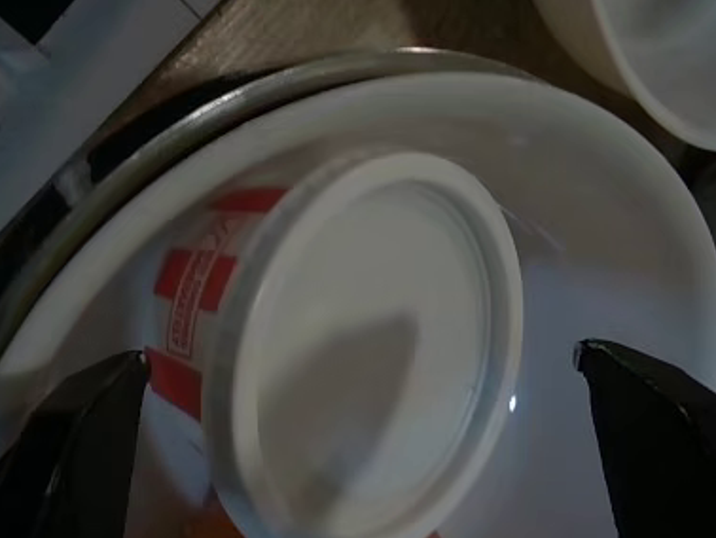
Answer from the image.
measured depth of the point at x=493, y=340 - 15.5 centimetres
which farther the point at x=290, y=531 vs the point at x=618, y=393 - The point at x=290, y=531
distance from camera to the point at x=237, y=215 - 12.1 centimetres
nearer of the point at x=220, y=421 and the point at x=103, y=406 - The point at x=103, y=406
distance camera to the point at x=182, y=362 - 12.2 centimetres
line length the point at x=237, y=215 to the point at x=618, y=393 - 6.1 centimetres
